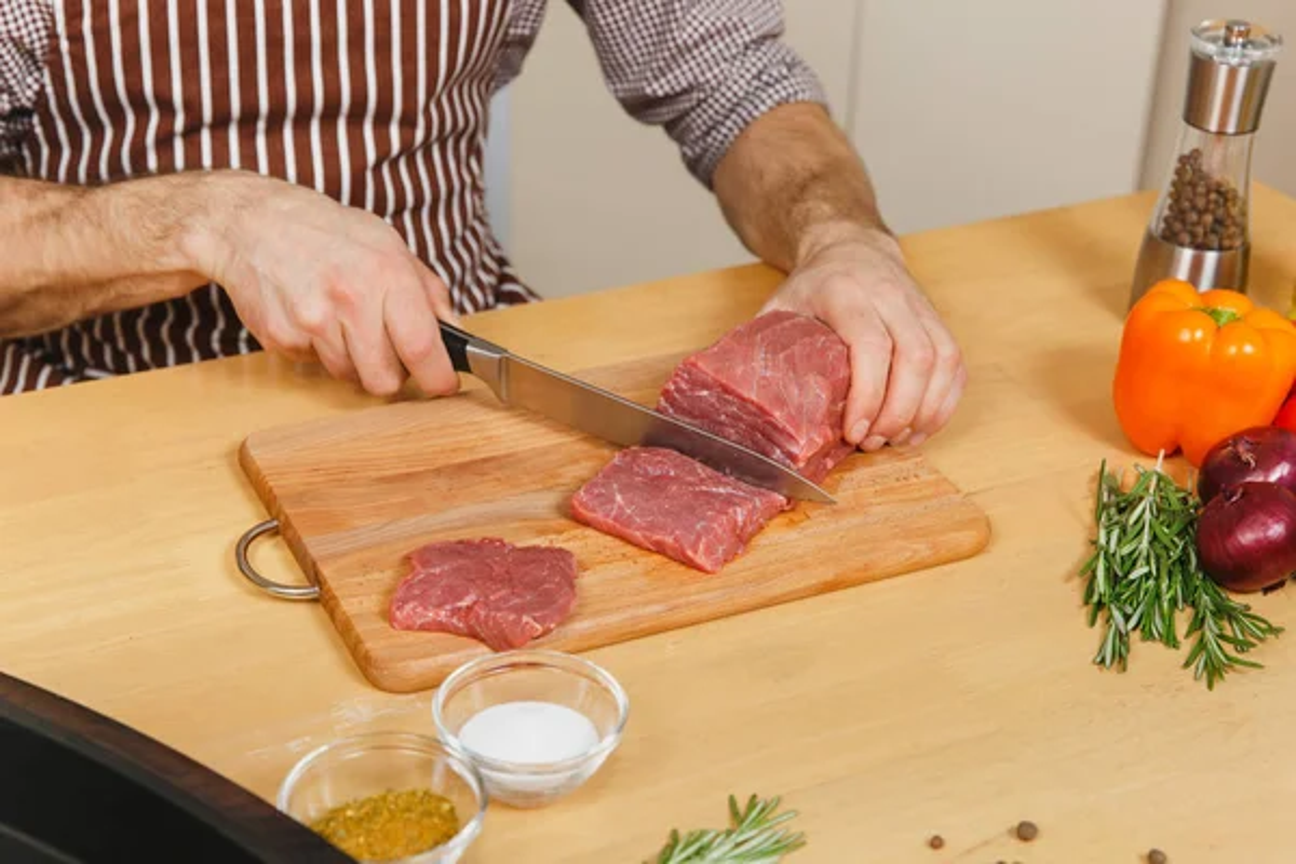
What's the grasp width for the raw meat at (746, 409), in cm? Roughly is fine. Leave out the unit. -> 9
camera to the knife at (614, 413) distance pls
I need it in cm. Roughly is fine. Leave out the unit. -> 135
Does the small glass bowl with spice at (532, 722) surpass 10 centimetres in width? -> no
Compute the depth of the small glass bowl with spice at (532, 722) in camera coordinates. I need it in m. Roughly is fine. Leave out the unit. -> 1.14
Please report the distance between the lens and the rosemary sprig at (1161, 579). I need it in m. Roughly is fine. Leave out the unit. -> 1.26
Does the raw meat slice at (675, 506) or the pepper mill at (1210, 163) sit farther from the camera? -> pepper mill
